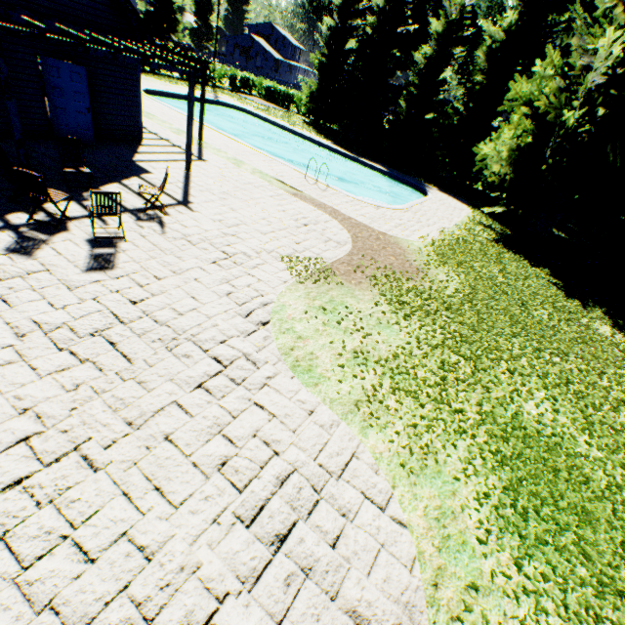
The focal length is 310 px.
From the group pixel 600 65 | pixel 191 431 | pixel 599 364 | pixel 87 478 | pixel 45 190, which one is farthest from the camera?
pixel 600 65

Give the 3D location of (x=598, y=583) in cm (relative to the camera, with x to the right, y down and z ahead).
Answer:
(362, 344, 396)

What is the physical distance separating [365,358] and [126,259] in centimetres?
531

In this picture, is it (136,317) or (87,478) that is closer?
(87,478)

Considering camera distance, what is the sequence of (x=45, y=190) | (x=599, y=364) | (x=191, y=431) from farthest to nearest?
(x=599, y=364) → (x=45, y=190) → (x=191, y=431)

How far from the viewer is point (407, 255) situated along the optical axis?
1115 centimetres

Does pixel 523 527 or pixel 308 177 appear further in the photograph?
pixel 308 177

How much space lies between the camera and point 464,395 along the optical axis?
20.0 ft

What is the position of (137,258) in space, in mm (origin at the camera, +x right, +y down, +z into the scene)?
(-3707, -1146, 6609)

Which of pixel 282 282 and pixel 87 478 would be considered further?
pixel 282 282

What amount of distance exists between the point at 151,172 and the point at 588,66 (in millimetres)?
21059

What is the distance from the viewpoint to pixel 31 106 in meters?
9.54

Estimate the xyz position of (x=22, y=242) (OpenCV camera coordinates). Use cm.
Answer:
(-554, -134, 598)

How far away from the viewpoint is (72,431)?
369cm

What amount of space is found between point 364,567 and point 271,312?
4385 millimetres

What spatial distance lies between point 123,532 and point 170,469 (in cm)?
69

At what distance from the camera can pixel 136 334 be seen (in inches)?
199

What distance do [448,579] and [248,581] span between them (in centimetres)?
230

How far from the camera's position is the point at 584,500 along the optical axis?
4.98 meters

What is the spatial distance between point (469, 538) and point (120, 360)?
5348mm

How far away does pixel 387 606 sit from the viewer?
3238 millimetres

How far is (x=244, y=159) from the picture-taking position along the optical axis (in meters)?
14.8

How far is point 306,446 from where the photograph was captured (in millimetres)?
4363
